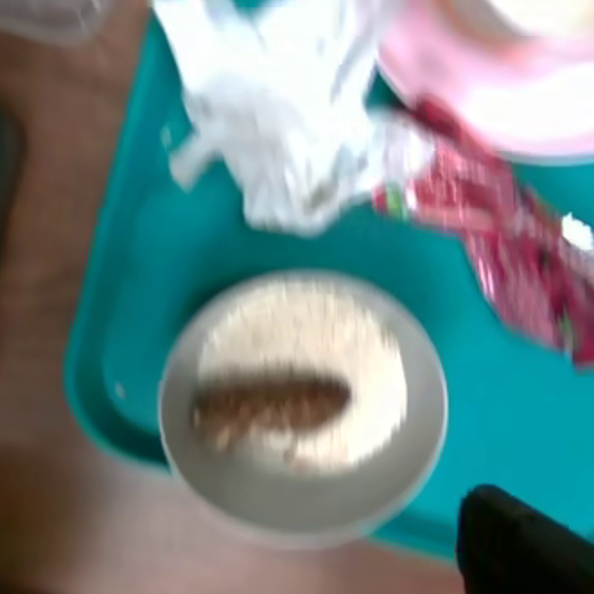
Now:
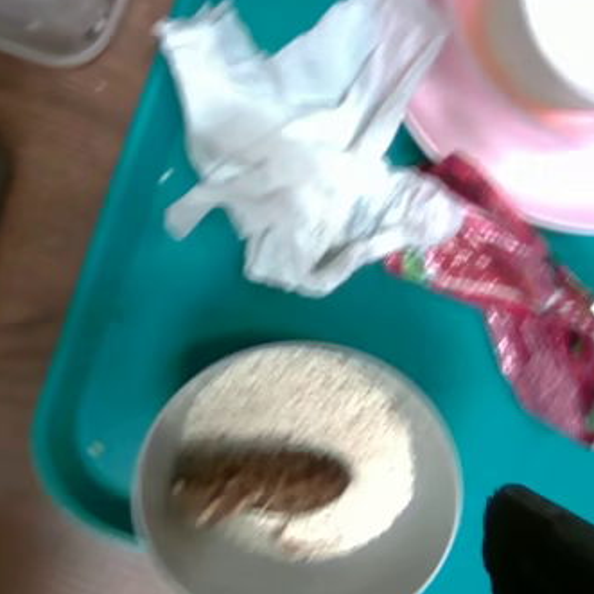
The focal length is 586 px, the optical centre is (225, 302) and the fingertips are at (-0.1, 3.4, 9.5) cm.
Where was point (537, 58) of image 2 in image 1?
[484, 2]
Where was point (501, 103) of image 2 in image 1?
[463, 43]
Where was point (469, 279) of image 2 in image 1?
[446, 208]
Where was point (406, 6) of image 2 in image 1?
out of view
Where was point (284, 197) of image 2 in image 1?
[272, 143]
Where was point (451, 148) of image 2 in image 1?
[420, 89]
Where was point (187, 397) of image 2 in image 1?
[200, 335]
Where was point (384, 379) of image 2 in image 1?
[376, 305]
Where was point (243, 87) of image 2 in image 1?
[230, 47]
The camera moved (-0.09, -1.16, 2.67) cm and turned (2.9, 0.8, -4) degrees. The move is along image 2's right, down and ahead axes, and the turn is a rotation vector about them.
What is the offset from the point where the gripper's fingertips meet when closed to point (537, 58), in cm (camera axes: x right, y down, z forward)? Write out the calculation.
Same point in image 1: (484, 2)
Lens distortion: small
Corrected for the turn = (484, 2) rotated by (-2.9, -0.8, 4) degrees = (487, 58)
Parallax in x = 487 - 537 = -50 px
Pixels from centre = 487 - 225 = 262 px
Depth = (focal length × move right - pixels from centre × move ahead) / parallax = (586 × (-0.09) - 262 × 2.67) / (-50) = (-52.74 - 699.54) / (-50) = -752.28 / (-50) = 15.0 cm
Right of the camera = (x - centre x) × depth / focal length = (537 - 225) × 15.0 / 586 = 8.0 cm
Down from the camera = (y - centre y) × depth / focal length = (58 - 302) × 15.0 / 586 = -6.2 cm
From the fingertips = (right, down, depth) - fingertips = (8.0, -6.2, 15.0) - (-0.1, 3.4, 9.5) = (8.1, -9.6, 5.5) cm
If I closed now, would that point be between the fingertips? no
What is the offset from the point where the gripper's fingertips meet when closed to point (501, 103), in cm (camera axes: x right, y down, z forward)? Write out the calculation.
Same point in image 1: (463, 43)
Lens distortion: small
Corrected for the turn = (463, 43) rotated by (-2.9, -0.8, 4) degrees = (465, 95)
Parallax in x = 465 - 501 = -36 px
Pixels from centre = 465 - 225 = 240 px
Depth = (focal length × move right - pixels from centre × move ahead) / parallax = (586 × (-0.09) - 240 × 2.67) / (-36) = (-52.74 - 640.8) / (-36) = -693.54 / (-36) = 19.3 cm
Right of the camera ≈ 9.2 cm
Down from the camera ≈ -6.7 cm
From the fingertips = (right, down, depth) - fingertips = (9.2, -6.7, 19.3) - (-0.1, 3.4, 9.5) = (9.3, -10.1, 9.8) cm
If I closed now, would that point be between the fingertips? no
